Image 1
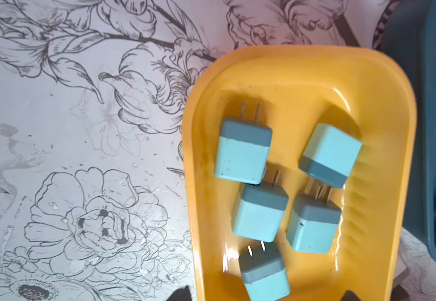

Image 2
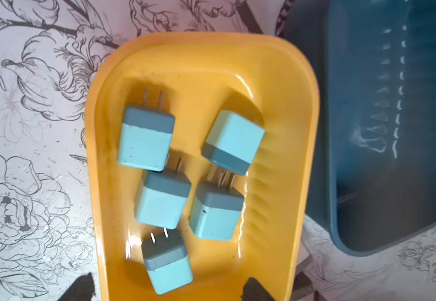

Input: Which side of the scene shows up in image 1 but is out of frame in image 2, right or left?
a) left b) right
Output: a
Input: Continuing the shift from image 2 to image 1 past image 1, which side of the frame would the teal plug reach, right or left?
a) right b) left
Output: a
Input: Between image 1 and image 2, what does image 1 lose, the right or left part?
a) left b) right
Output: b
